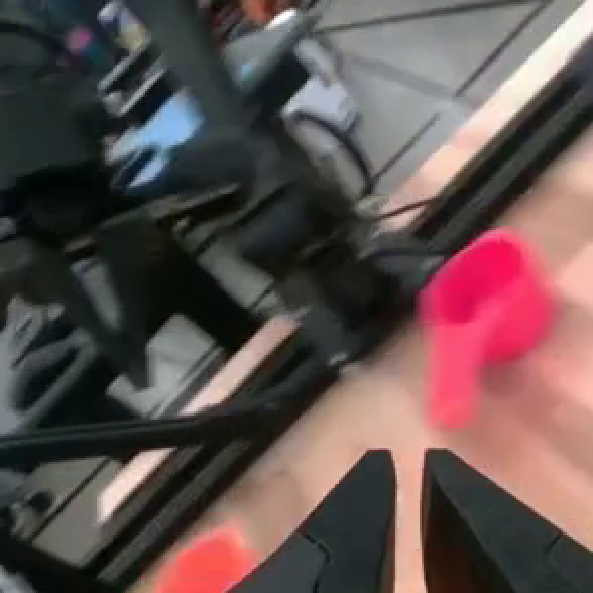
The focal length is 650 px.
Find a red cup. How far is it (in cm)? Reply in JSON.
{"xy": [489, 273], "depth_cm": 45.2}
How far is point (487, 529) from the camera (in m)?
0.076
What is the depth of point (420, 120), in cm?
268.6
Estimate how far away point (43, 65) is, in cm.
29.8
